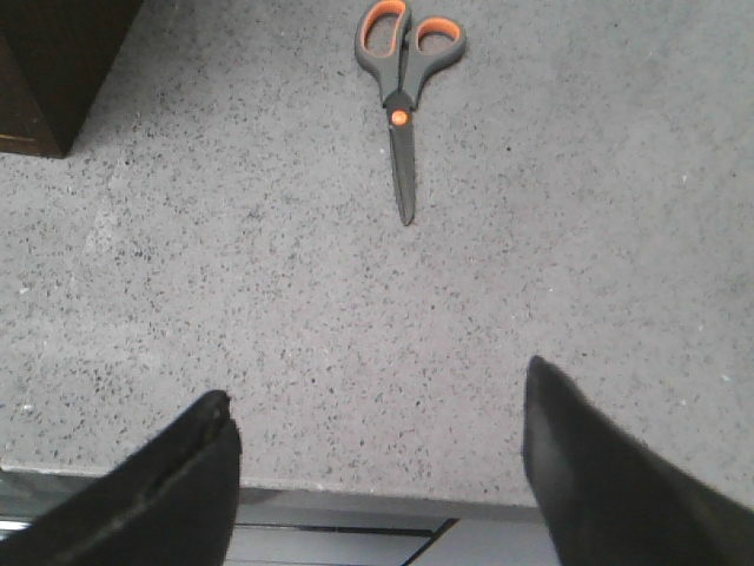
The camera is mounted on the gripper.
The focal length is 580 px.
the scissors at column 402, row 71 offset above or below gripper aim (wrist camera)	0.058 meters up
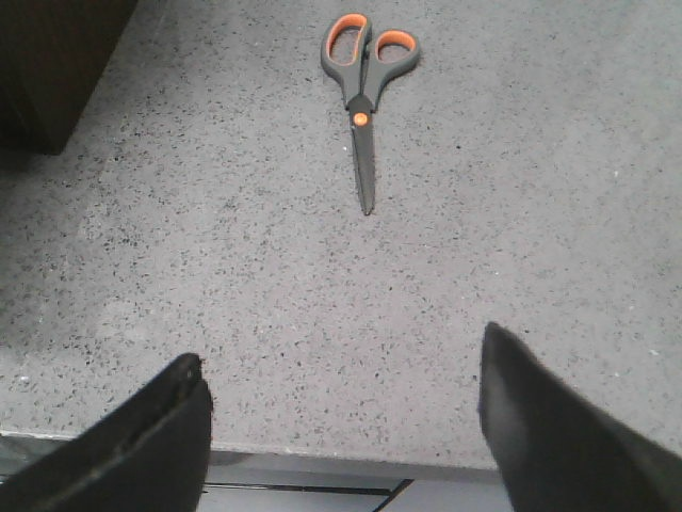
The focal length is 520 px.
the scissors at column 363, row 77 offset above or below gripper aim (wrist camera)	0.049 meters up
